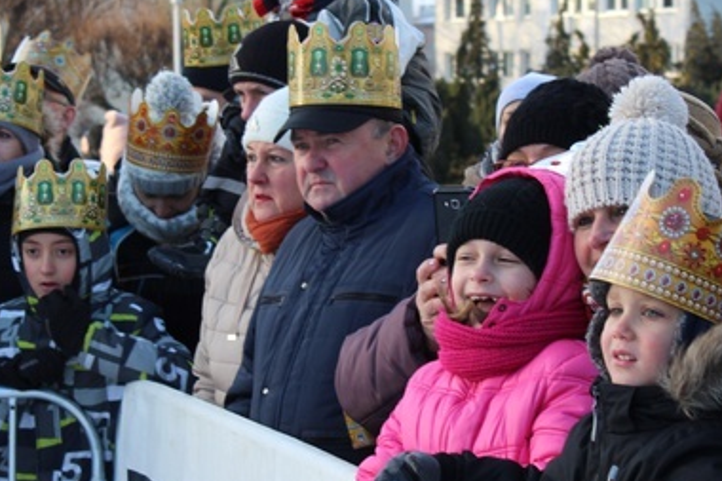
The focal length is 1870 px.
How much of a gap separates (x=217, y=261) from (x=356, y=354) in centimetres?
139

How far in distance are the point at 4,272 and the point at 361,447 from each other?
6.64ft

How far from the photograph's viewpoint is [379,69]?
4.75m

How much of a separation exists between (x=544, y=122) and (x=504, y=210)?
96cm

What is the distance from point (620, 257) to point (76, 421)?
8.88 ft

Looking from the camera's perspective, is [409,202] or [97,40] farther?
[97,40]

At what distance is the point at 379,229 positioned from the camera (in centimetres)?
459

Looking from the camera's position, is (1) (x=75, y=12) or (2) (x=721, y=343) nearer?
(2) (x=721, y=343)

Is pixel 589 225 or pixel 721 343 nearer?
pixel 721 343

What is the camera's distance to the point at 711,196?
3495 mm

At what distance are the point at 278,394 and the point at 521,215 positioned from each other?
107cm

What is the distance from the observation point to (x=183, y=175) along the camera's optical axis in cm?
617

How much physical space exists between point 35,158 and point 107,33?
148 feet

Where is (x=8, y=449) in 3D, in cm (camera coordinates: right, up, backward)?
(-102, -60, -543)

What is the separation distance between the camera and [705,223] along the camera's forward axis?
10.3ft

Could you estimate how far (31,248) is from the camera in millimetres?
5632

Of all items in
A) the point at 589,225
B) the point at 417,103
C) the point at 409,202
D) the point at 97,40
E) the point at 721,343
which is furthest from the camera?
the point at 97,40

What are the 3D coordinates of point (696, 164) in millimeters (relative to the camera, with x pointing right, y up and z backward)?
(666, 151, -3705)

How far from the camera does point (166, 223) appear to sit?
239 inches

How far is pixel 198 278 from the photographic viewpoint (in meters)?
5.97

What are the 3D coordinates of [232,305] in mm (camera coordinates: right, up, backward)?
(-358, -180, -5225)

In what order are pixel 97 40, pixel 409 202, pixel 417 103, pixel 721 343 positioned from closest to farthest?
pixel 721 343, pixel 409 202, pixel 417 103, pixel 97 40

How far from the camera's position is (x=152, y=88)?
21.3 ft
